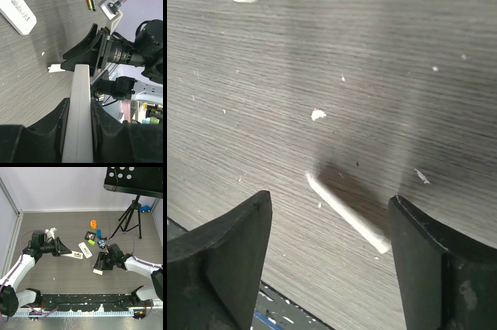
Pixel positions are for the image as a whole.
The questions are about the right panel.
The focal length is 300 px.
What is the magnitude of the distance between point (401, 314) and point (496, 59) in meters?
0.164

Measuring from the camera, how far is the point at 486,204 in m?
0.131

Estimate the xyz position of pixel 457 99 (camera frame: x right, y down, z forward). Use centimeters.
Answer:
(5.1, -2.7, 12.0)

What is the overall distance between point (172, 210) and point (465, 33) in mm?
350

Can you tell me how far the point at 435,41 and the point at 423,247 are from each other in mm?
79

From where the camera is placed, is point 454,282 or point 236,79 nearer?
point 454,282

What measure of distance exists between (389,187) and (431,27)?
0.079 metres

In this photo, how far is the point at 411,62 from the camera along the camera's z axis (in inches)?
4.91

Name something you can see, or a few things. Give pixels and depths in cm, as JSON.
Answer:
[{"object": "table", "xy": [468, 82], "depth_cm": 11.5}]

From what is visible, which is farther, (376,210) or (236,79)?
(236,79)

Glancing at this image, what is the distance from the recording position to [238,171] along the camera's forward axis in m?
0.234

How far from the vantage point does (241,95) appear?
19.4 centimetres

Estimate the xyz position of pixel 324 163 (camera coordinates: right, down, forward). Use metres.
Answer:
(-0.004, -0.001, 0.177)

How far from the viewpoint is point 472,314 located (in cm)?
6.2

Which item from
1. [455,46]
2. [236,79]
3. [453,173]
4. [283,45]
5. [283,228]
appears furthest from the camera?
[283,228]

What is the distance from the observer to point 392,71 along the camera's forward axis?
13.0cm

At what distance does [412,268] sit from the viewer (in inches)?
4.05

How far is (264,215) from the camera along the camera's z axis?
0.443ft
